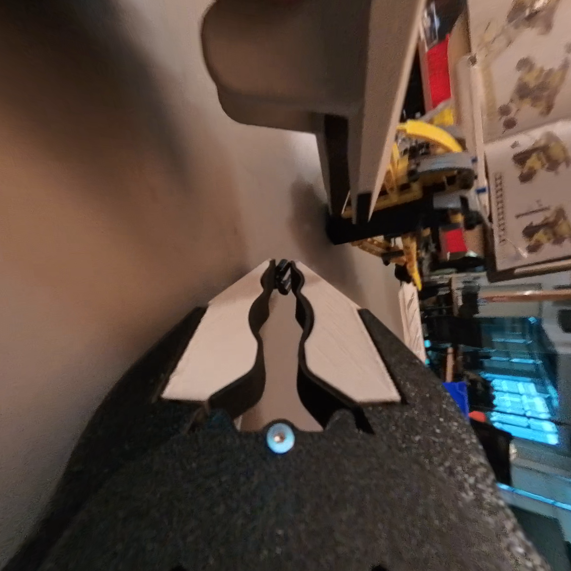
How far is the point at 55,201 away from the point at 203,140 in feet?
0.268

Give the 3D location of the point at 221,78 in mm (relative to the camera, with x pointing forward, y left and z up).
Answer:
(71, 19, 61)

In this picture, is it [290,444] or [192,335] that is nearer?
[290,444]

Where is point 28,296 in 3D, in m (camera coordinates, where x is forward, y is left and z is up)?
(0.077, 0.082, -0.004)

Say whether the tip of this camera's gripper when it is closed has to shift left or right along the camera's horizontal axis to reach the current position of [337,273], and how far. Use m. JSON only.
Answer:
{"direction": "right", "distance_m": 0.057}

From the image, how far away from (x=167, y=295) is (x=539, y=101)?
488mm

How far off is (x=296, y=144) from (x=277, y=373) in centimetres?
19.6

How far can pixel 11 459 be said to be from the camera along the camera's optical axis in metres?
0.071

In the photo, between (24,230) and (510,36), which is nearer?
(24,230)

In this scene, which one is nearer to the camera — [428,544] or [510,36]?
[428,544]

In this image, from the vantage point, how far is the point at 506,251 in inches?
14.02

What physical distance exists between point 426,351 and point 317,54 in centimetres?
552.4

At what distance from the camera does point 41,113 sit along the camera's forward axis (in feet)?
0.270

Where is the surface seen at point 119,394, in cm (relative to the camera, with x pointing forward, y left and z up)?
(6.4, 4.5, -2.9)

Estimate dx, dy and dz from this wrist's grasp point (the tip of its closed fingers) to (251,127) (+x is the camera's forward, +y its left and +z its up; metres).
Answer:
(0.017, 0.024, 0.097)

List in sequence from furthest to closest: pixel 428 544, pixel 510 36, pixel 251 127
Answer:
pixel 510 36
pixel 251 127
pixel 428 544

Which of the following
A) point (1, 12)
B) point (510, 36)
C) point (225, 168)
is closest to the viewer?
point (1, 12)

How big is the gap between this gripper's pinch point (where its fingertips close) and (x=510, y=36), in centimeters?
43.4

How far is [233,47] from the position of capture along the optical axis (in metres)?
0.068

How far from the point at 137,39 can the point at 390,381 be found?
0.176m

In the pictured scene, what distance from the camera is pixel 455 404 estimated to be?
6.3 centimetres

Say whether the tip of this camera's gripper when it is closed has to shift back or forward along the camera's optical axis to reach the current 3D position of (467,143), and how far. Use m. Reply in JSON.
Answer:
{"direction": "forward", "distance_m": 0.178}

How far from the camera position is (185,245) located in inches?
4.80

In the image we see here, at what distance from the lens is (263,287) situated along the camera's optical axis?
0.112 m

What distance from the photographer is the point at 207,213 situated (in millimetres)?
134

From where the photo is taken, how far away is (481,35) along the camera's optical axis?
0.305 metres

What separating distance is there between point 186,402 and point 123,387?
1.9 centimetres
